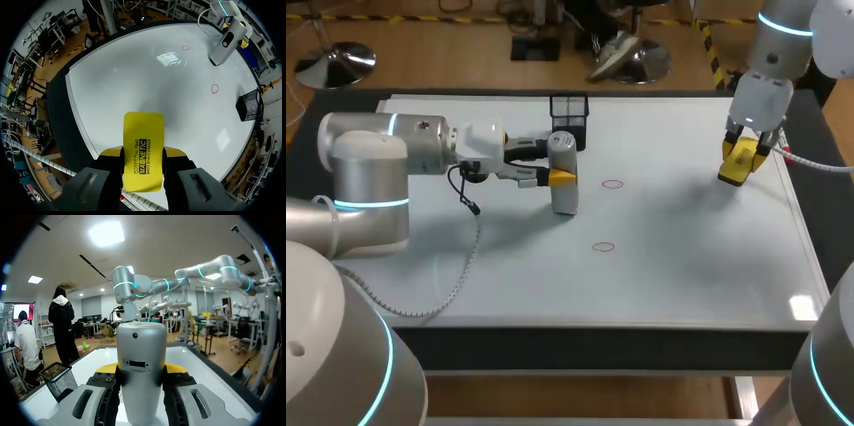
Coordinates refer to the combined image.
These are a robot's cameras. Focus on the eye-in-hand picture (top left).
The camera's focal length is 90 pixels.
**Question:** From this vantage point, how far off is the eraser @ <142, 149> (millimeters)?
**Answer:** 93 mm

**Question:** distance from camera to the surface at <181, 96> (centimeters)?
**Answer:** 19.7 cm

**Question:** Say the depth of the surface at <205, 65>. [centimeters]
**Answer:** 22.0 cm

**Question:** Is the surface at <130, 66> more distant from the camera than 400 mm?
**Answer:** No

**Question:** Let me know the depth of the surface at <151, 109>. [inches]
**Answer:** 7.5 in

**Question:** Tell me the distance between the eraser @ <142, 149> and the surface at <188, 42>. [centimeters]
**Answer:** 35.5 cm

